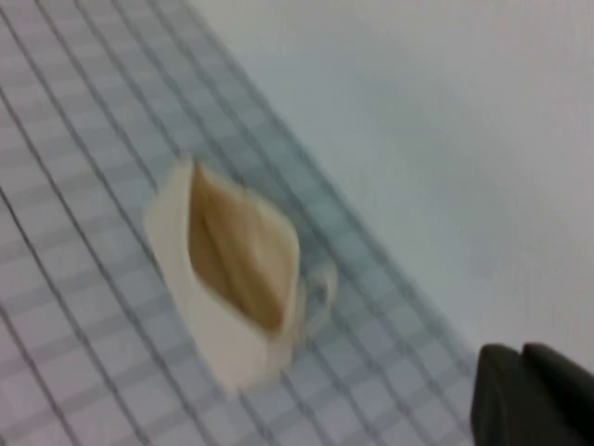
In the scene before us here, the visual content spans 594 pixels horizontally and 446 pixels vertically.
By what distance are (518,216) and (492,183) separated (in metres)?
0.036

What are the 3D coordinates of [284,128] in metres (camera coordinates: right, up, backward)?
(-0.013, 0.131, -0.694)

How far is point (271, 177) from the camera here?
648 millimetres

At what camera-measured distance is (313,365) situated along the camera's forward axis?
0.505 metres

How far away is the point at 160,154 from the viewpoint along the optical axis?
2.041ft

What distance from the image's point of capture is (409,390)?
52.7cm

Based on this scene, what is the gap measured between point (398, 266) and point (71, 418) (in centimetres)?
35.2

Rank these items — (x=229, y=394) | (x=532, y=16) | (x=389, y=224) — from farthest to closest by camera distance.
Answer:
1. (x=389, y=224)
2. (x=229, y=394)
3. (x=532, y=16)

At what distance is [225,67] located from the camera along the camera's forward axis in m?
0.725

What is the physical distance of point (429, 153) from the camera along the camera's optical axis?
20.90 inches

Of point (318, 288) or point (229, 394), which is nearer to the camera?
point (229, 394)

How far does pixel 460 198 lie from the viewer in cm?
51.8

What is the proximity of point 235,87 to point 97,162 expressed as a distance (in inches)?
8.23

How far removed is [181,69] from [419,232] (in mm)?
357

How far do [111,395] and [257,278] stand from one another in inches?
5.74

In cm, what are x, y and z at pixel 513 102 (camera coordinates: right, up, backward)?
(17.1, 10.4, -44.5)

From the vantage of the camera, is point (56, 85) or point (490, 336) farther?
point (56, 85)

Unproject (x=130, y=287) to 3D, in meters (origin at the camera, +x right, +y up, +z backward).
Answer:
(-0.149, -0.048, -0.512)

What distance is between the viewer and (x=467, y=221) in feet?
1.710

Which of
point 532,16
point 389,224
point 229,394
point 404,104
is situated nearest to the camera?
point 532,16

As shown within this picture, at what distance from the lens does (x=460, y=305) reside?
1.850 ft

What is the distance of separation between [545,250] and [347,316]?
187 millimetres

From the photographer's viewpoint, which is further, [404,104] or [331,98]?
[331,98]
